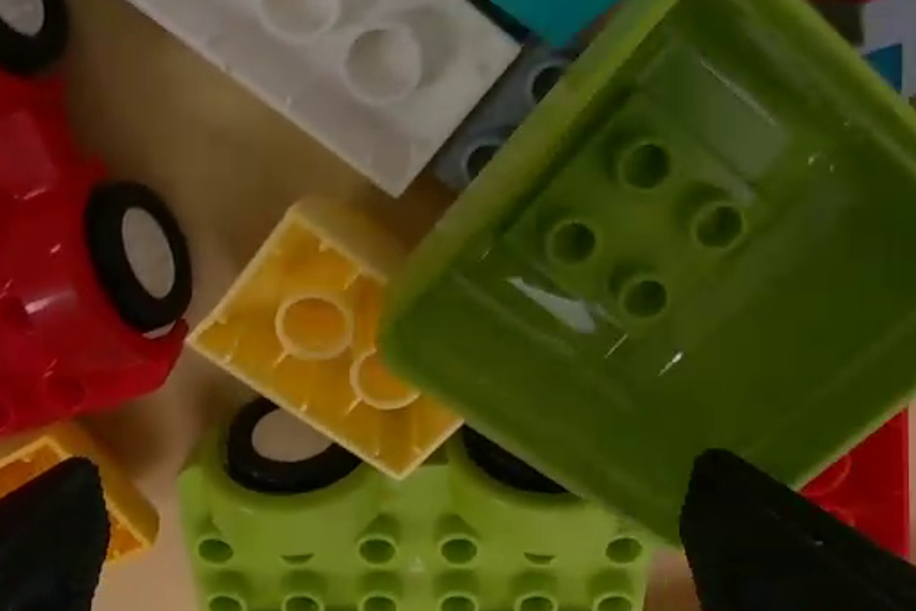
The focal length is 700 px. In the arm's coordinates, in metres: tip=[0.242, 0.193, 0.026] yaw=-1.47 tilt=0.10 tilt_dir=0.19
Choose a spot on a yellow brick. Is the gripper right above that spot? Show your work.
Yellow brick: at (318, 321)
Where the gripper would land: (397, 398)
Offset right in the picture ≈ -0.014 m
Offset up in the picture ≈ 0.010 m
Picture right, in the arm's axes = (cos(yaw), sin(yaw)) = (cos(-1.47), sin(-1.47)) = (0.101, -0.995)
Picture up, in the arm's axes = (-sin(yaw), cos(yaw)) = (0.995, 0.101)
Move = offset right × picture right + offset up × picture up = -0.014 × (0.101, -0.995) + 0.010 × (0.995, 0.101) = (0.009, 0.015) m
New position = tip + move = (0.242, 0.193) + (0.009, 0.015) = (0.251, 0.208) m
Distance to move = √(0.009² + 0.015²) = 0.017 m
Lined up (within 0.02 m)? 0.017 < 0.02, so yes
